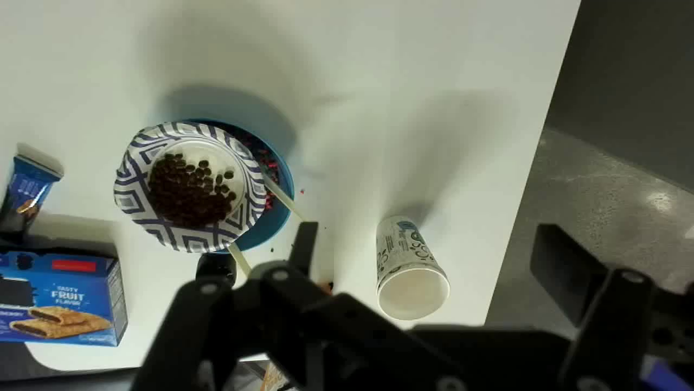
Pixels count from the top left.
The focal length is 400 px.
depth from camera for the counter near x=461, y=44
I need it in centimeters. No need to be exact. 45 cm.
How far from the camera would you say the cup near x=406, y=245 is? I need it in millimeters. 507 mm.
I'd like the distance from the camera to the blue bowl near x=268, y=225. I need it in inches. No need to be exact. 19 in.
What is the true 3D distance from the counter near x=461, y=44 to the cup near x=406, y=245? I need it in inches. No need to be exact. 10 in.
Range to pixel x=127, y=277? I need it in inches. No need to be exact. 23 in.
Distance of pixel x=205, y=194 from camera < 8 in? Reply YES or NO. NO.
